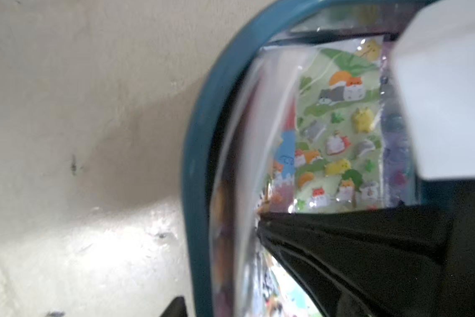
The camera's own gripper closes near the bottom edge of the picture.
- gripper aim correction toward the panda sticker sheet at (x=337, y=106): Right 39 mm; up 40 mm.
